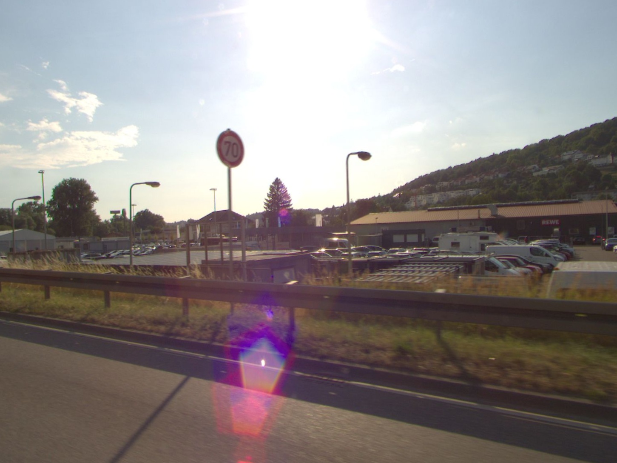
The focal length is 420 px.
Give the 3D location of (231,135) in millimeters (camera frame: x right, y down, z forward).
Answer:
(-1319, -1580, 7042)

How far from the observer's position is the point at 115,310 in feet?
24.7

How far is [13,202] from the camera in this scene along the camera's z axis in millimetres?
21250

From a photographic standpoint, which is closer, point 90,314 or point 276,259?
point 90,314

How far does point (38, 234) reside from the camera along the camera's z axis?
7193 cm

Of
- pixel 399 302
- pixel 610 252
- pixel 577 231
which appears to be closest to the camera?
pixel 399 302

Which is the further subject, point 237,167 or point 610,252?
point 610,252

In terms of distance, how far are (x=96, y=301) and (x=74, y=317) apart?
5.47 ft

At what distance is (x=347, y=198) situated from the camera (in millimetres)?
12124

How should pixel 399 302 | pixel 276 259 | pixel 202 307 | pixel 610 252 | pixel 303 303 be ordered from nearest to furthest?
pixel 399 302 → pixel 303 303 → pixel 202 307 → pixel 276 259 → pixel 610 252

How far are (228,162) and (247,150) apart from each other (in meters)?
0.47

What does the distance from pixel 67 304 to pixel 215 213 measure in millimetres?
55516

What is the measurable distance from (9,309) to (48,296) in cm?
84

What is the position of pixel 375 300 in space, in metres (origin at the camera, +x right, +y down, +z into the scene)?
(0.79, 0.80, 5.09)

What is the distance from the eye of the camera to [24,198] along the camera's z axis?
71.4 ft

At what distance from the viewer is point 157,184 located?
17.8 metres

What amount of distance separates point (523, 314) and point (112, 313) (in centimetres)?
615

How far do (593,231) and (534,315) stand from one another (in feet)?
285

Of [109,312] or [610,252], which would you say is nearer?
[109,312]

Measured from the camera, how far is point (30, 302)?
314 inches

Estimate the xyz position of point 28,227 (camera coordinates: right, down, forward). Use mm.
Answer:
(-50008, -611, 70477)

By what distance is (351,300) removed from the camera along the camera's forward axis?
5253 mm

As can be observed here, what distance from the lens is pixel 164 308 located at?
7.51 m
